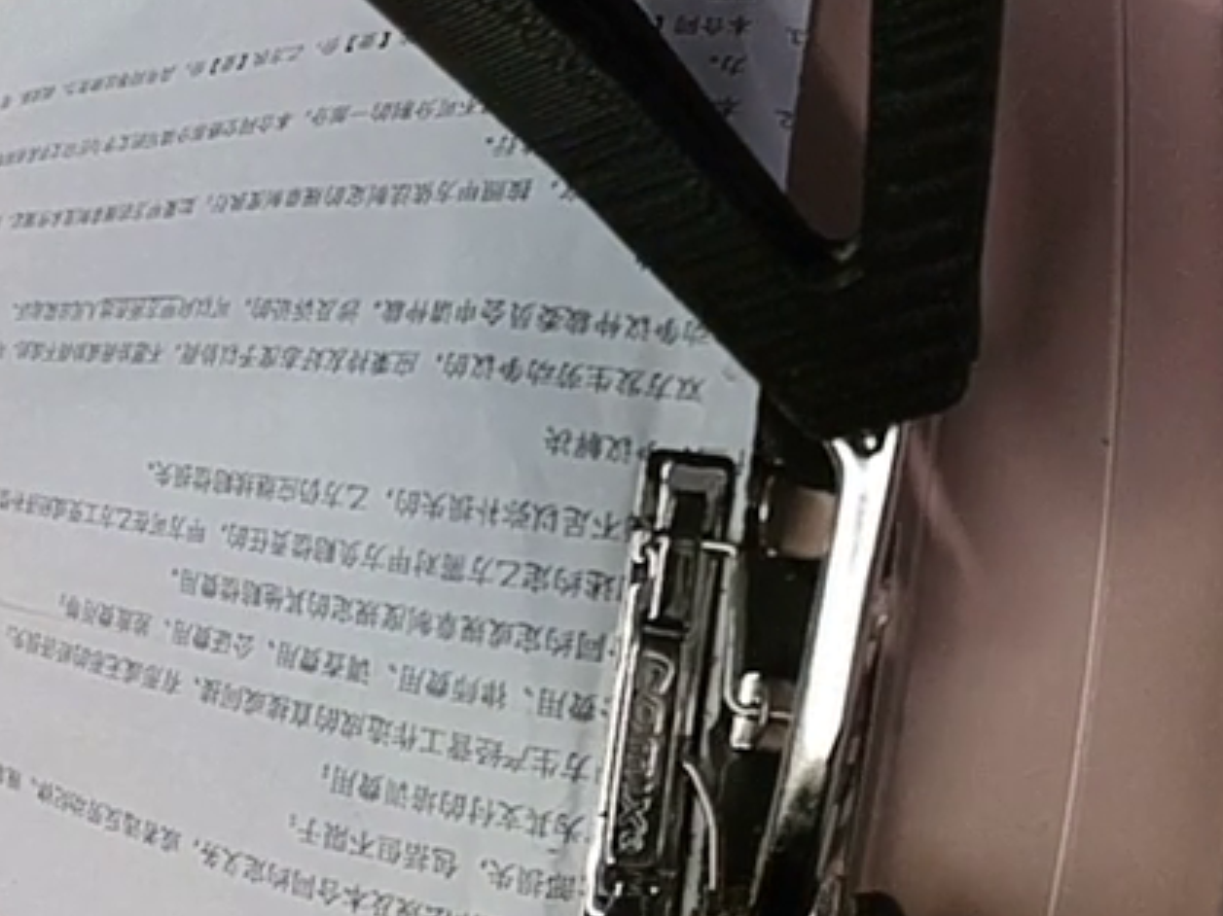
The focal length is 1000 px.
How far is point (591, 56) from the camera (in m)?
0.074
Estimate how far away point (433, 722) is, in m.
0.113
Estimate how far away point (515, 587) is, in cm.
11.6
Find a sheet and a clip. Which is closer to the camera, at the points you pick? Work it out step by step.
Sheet: pixel (258, 386), depth ≈ 12.9 cm
Clip: pixel (751, 640), depth ≈ 10.8 cm
Depths: 10.8 < 12.9
Answer: clip
